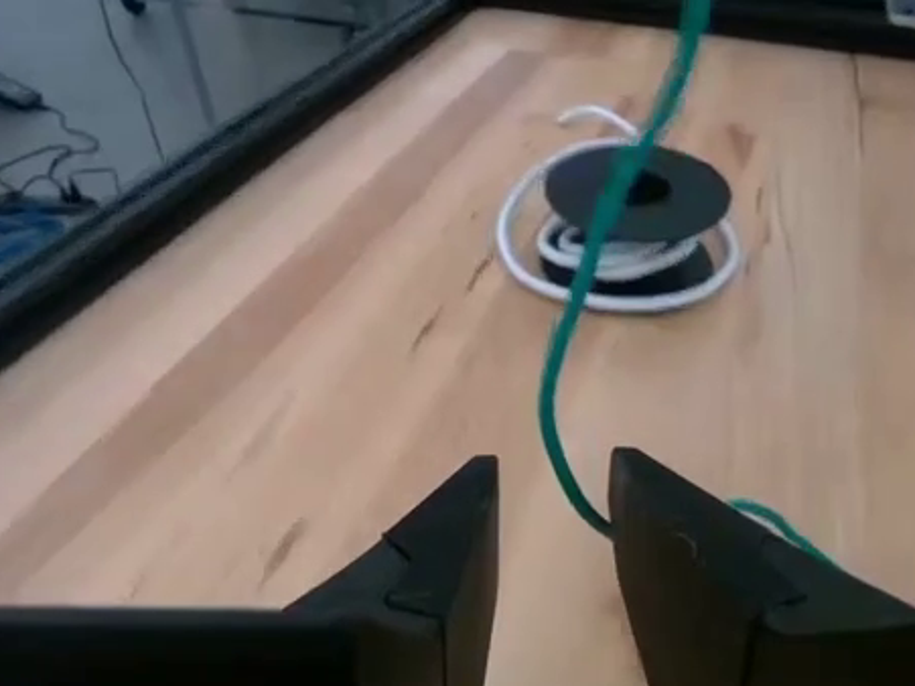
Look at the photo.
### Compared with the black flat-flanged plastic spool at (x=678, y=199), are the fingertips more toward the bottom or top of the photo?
bottom

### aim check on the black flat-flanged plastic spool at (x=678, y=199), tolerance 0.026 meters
no

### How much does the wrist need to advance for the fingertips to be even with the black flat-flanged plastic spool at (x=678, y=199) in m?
0.144

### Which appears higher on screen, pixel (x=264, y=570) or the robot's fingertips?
the robot's fingertips

